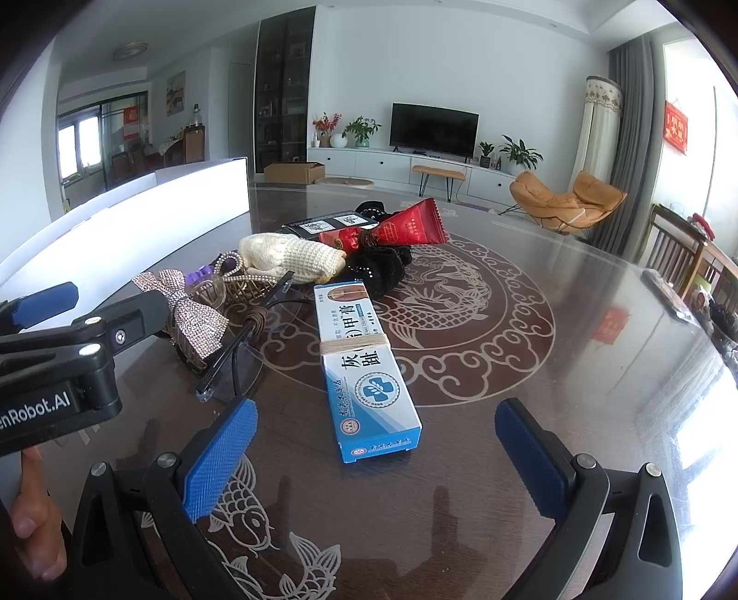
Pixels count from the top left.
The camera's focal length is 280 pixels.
(1) quick check: the spot at (373, 159) or the spot at (231, 153) closer to cam?
Solution: spot at (373, 159)
(2) Find the depth of the spot at (187, 159). Answer in m. Number only.
Solution: 3.029
(3) the spot at (300, 513) or the spot at (216, 315) nearer to camera
Solution: spot at (300, 513)
(4) What's the range from the camera to the spot at (494, 499) (m)? Number only.
Solution: 0.121
(5) What's the camera's distance to the spot at (427, 487) (m)? Number only.
Solution: 0.129
